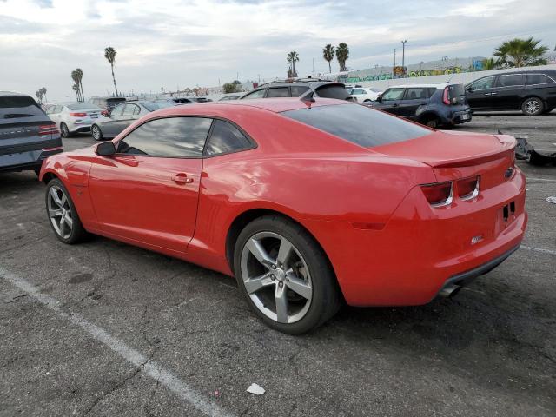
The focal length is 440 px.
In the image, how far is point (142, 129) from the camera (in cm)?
378

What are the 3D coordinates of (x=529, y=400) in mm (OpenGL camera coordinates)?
(1219, -928, -2133)

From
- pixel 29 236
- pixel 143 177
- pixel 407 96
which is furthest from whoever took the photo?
pixel 407 96

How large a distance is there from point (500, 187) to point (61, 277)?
3523 mm

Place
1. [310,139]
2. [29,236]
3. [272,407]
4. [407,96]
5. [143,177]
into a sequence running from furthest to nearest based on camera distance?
[407,96] → [29,236] → [143,177] → [310,139] → [272,407]

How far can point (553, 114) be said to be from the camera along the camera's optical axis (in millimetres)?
15898

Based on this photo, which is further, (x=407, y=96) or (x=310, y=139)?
(x=407, y=96)

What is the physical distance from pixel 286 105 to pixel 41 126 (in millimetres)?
5937

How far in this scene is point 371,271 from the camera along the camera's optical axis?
7.73ft

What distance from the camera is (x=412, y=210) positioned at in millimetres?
2188

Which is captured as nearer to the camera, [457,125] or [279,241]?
[279,241]

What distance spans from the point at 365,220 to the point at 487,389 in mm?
1046

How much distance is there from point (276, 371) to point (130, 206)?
1.95 m

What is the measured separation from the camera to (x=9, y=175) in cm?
944

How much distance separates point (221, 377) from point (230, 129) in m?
1.64

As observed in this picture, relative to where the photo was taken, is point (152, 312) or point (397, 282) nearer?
point (397, 282)

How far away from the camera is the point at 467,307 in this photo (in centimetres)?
303

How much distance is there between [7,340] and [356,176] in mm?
2486

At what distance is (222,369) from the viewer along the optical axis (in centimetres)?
248

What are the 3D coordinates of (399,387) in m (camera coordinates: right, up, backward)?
(0.63, -0.93, -2.27)

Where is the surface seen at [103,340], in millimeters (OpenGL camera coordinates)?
(-1115, -848, -2816)

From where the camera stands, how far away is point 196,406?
2.21 metres

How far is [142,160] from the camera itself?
3584mm
